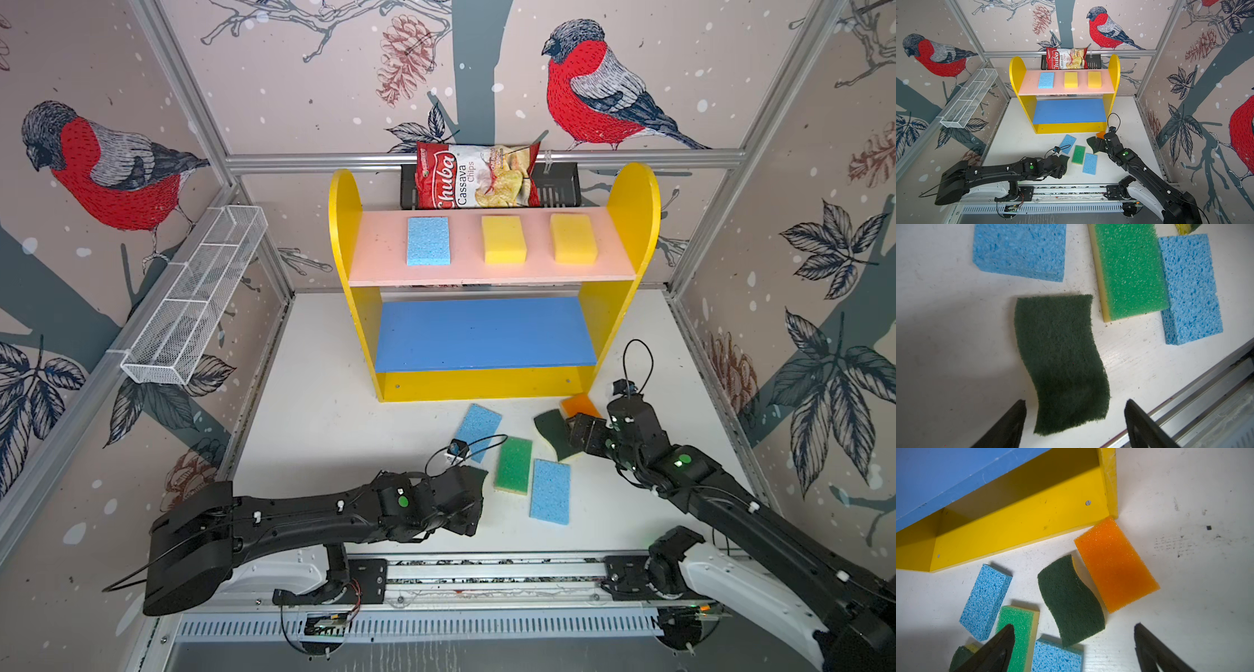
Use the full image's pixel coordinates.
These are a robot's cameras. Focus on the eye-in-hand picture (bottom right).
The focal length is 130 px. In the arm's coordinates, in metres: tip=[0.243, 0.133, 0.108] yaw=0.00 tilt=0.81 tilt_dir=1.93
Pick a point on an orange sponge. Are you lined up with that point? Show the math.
Orange sponge: at (1114, 564)
Where the gripper would land if it went straight down: (1093, 615)
Offset right in the picture ≈ 0.032 m
Offset up in the picture ≈ 0.061 m
Picture right, in the arm's axes = (cos(yaw), sin(yaw)) = (cos(0.00), sin(0.00)) = (1.000, 0.000)
Picture up, in the arm's axes = (-sin(yaw), cos(yaw)) = (0.000, 1.000)
Move = offset right × picture right + offset up × picture up = 0.032 × (1.000, 0.000) + 0.061 × (0.000, 1.000) = (0.032, 0.061) m
New position = tip + move = (0.243, 0.133) + (0.032, 0.061) = (0.275, 0.194) m
Length of the move = √(0.032² + 0.061²) = 0.069 m
Lined up (within 0.02 m)? 0.069 ≥ 0.02, so no
